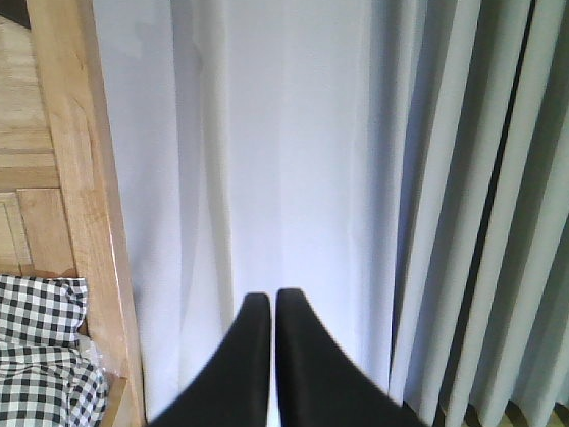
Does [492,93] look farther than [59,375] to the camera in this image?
Yes

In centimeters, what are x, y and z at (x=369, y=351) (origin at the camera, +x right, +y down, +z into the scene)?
(18.3, 29.6, 110.8)

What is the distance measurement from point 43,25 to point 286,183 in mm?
414

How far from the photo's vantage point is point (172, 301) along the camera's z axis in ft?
2.94

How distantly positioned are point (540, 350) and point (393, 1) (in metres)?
0.85

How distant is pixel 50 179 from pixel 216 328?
378 mm

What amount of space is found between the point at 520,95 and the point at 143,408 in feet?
2.79

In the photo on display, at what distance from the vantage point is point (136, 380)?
0.88 meters

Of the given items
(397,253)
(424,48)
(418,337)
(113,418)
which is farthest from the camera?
(418,337)

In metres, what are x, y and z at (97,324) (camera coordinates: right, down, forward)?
(-0.294, 0.175, 0.797)

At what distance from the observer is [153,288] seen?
0.88m

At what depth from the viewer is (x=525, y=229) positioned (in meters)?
1.03

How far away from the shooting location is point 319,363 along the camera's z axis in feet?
0.28

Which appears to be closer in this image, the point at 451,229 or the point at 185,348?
the point at 185,348

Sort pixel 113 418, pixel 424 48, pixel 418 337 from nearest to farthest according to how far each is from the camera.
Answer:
1. pixel 113 418
2. pixel 424 48
3. pixel 418 337

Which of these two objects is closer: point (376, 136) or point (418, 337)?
point (376, 136)

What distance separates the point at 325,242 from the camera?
86.5 centimetres

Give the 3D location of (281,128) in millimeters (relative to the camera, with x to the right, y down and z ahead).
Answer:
(-4, -135, 800)

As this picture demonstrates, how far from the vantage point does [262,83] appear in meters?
0.76

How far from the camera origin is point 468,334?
3.569 ft

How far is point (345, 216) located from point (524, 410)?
793 mm

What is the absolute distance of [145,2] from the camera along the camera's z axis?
2.405ft

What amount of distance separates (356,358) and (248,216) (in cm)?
34.9
